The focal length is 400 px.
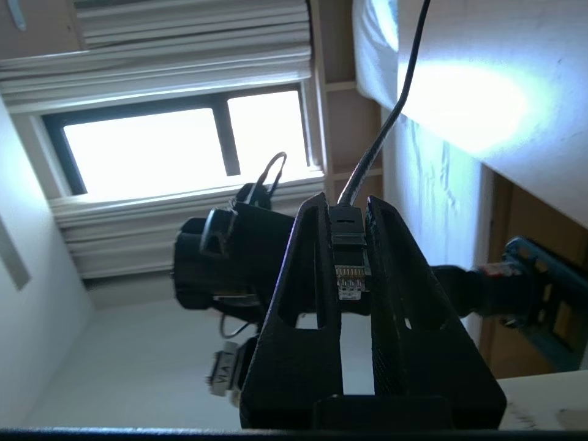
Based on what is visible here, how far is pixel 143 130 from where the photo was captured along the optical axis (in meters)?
2.59

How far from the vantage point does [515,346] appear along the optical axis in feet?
5.13

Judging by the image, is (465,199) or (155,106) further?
(155,106)

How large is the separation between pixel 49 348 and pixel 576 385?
2.67m

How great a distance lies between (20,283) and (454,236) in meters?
2.24

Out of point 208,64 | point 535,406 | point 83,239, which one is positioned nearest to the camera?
point 535,406

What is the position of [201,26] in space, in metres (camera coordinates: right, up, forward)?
(-0.495, 1.040, 2.158)

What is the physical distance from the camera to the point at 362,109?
2.46 meters

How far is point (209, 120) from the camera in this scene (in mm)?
2585

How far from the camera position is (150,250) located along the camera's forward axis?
273.0 cm

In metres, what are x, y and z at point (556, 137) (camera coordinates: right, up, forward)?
(0.340, 0.108, 0.498)

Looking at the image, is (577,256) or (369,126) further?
(369,126)

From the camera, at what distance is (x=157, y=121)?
2569mm

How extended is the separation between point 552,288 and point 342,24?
2.04m

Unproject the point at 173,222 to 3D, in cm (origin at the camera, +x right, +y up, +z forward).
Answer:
(-79.4, -1.5, 266.2)

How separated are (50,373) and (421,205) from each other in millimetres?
2268

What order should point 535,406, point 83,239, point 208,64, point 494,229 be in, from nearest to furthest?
point 535,406, point 494,229, point 208,64, point 83,239

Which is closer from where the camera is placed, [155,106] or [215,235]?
[215,235]

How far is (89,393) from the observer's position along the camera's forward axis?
223.3 centimetres

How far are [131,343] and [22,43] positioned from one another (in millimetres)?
2132

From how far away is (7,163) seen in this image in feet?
7.40

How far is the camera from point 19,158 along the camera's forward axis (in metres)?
2.35

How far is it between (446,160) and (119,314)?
2.40 m
